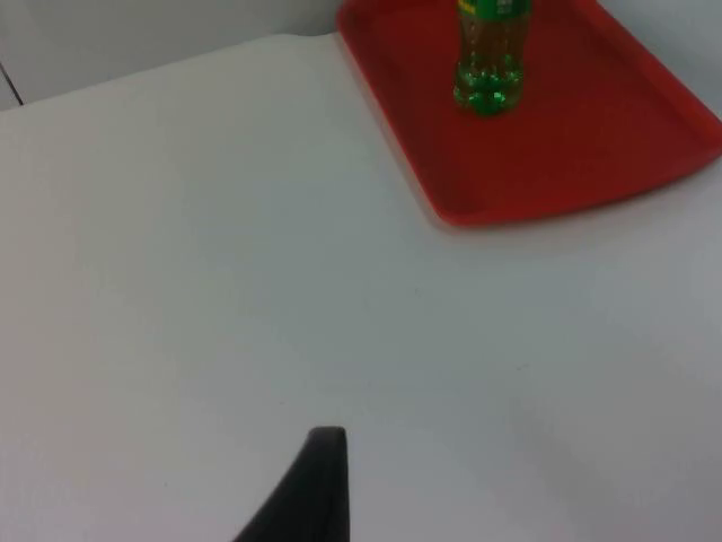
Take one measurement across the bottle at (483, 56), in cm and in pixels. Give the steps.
Physical span ≈ 5.2 cm
Endpoints: (460, 55), (521, 58)
Span in the image = √((521 − 460)² + (58 − 55)²) = 61 px
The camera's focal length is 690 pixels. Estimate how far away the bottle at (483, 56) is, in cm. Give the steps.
Depth = focal length × physical span ÷ span in the image = 690 × 5.2 ÷ 61 = 58.8 cm
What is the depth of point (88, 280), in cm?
53.4
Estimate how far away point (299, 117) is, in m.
0.65
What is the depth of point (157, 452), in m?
0.44
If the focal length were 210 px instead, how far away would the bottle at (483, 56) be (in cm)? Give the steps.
Depth = focal length × physical span ÷ span in the image = 210 × 5.2 ÷ 61 = 17.9 cm
